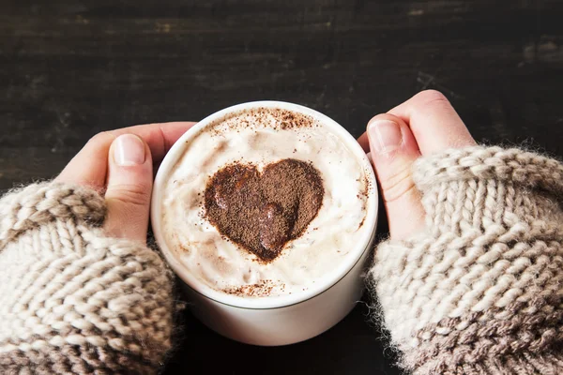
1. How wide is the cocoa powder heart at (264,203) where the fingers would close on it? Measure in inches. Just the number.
2.0
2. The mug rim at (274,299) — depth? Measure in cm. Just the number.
36.2
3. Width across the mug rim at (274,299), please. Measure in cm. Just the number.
9.2
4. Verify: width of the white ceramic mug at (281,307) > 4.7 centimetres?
Yes
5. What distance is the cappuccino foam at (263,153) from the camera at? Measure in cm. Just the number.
39.7
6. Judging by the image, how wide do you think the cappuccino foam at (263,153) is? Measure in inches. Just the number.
3.5
